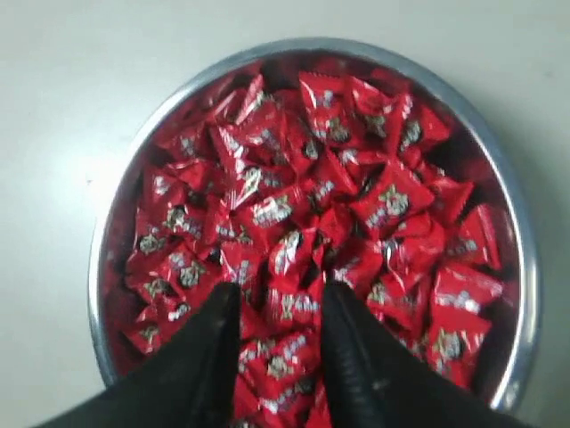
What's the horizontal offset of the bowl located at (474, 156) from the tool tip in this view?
I'd say 9.0 cm right.
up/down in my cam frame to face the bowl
Up from the camera's view.
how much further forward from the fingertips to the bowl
About 9.5 cm, forward only.
